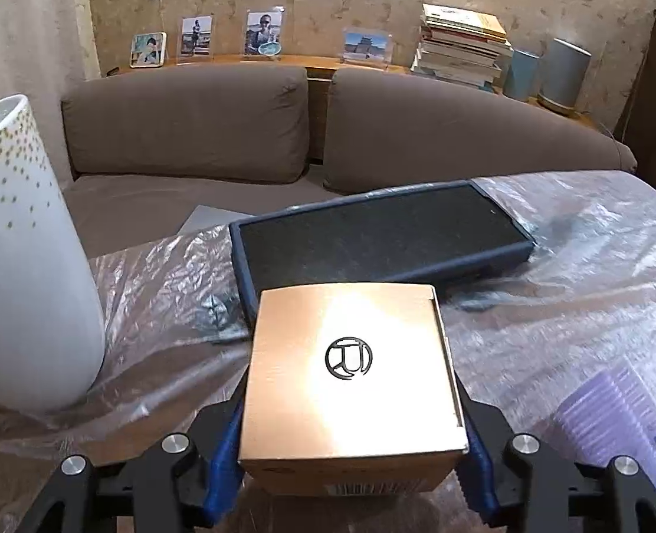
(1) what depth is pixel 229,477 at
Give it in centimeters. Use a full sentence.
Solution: From where the picture was taken, pixel 229,477 is about 7.5 centimeters away.
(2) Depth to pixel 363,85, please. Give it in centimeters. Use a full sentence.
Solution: Pixel 363,85 appears at a camera distance of 85.6 centimeters.
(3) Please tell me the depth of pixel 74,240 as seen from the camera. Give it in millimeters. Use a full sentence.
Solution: Relative to the camera, pixel 74,240 sits at a depth of 114 millimeters.
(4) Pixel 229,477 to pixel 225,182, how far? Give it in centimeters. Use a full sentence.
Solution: The direct distance between pixel 229,477 and pixel 225,182 works out to 107.1 centimeters.
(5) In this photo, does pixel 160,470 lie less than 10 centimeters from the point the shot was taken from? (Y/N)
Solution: Y.
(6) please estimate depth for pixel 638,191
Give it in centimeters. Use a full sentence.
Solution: From where the picture was taken, pixel 638,191 is about 28.0 centimeters away.
